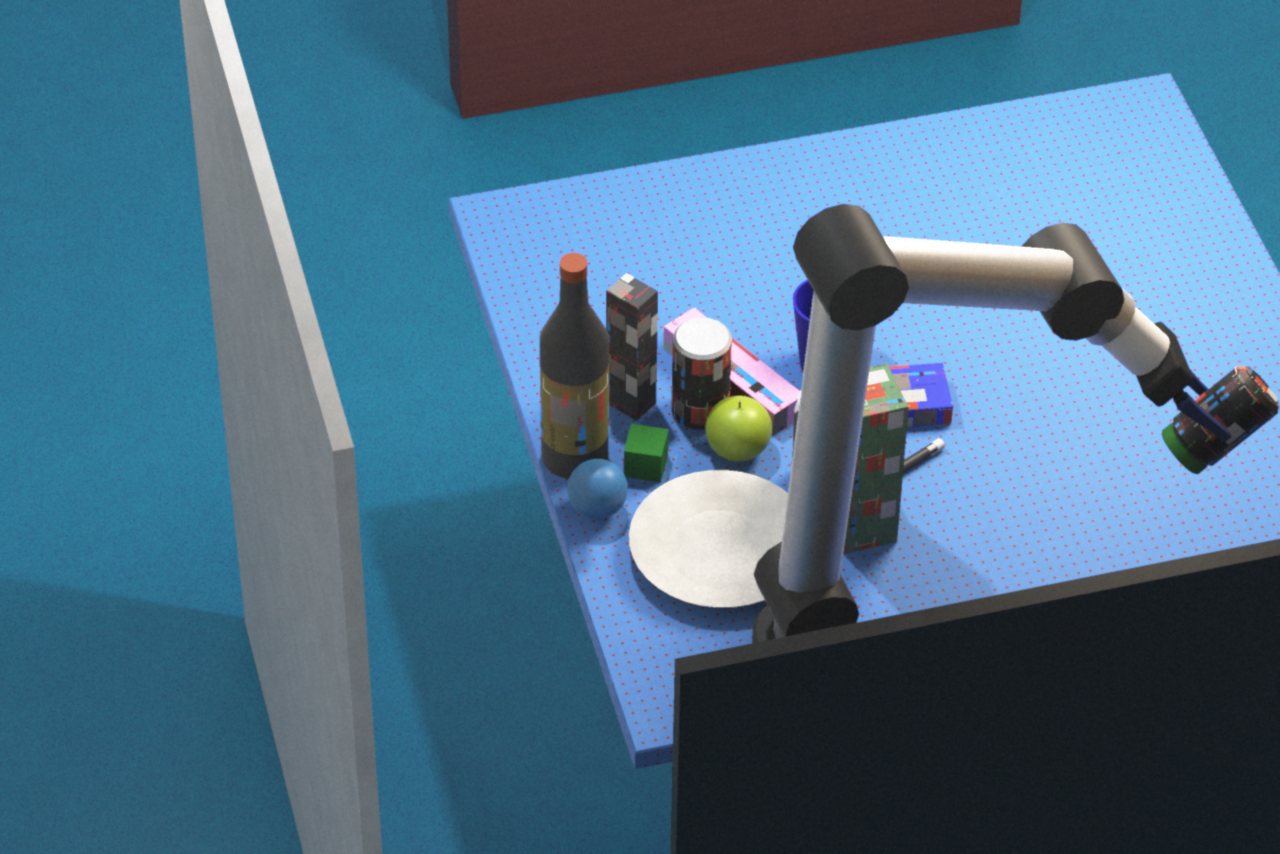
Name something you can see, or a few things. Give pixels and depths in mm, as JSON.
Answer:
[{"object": "ball", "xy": [597, 489], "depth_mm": 4128}, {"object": "plate", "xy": [708, 535], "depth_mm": 4155}]

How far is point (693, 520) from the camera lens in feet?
13.68

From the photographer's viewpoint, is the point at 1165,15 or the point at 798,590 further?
the point at 1165,15

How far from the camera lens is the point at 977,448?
4254 mm

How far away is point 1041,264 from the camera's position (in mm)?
3820

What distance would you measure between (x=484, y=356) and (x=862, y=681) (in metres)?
1.80

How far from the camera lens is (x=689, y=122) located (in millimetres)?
5694

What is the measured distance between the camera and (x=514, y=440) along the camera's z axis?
5.24 meters

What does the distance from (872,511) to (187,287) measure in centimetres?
164.2

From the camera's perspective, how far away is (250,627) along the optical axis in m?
4.92

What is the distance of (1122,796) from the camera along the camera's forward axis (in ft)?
12.77

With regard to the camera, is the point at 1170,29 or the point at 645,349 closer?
the point at 645,349

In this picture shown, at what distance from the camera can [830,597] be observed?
3.92 m

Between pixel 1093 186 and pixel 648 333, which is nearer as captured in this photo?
pixel 648 333

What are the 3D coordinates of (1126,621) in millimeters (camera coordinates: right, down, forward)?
(475, 190, 3679)

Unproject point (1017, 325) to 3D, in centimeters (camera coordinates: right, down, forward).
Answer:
(44.0, -11.8, 439.0)

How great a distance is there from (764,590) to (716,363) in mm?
330

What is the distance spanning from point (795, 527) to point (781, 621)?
4.88 inches
